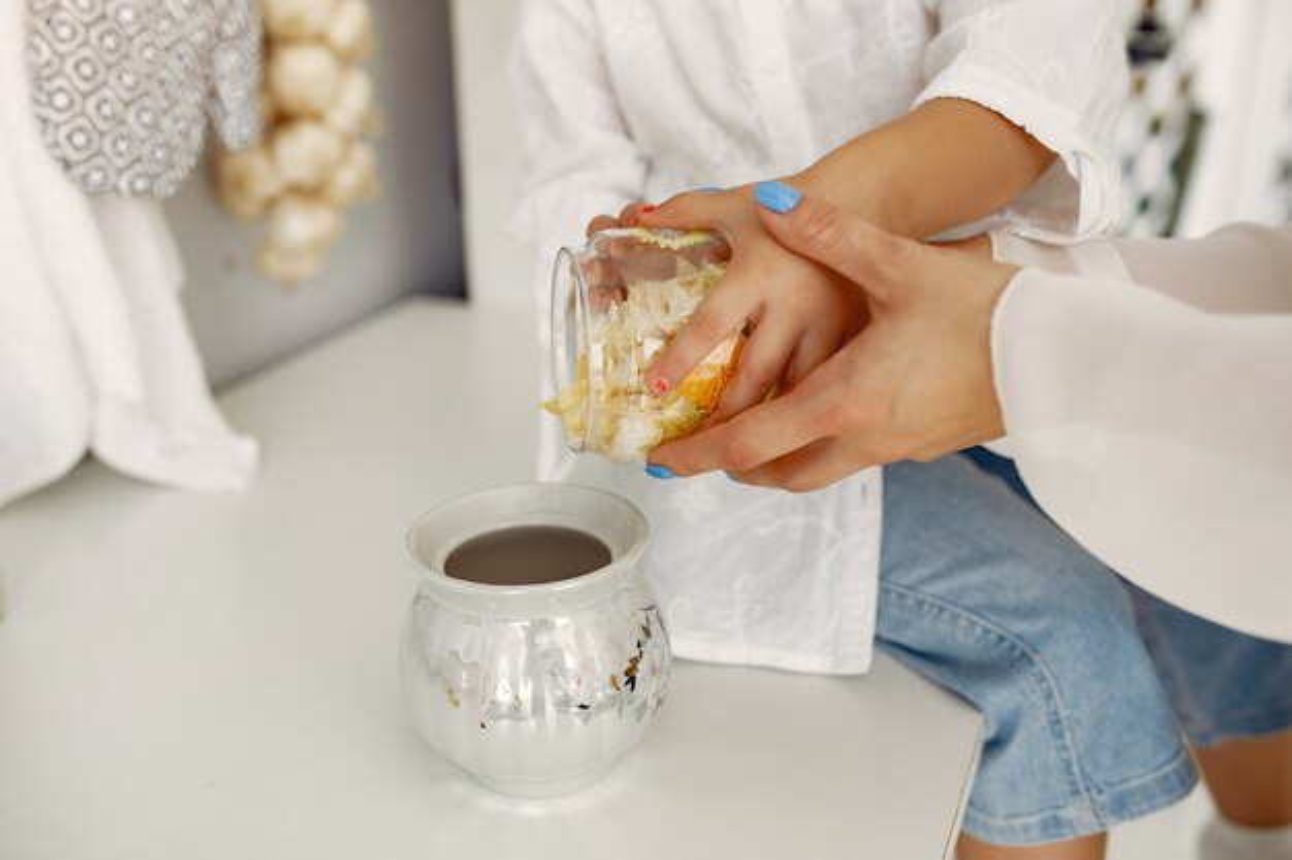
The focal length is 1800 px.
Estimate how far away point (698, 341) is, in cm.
64.7
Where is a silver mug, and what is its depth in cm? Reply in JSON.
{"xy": [533, 646], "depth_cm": 64.8}
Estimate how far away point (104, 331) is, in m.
0.864
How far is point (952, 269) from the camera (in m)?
0.635
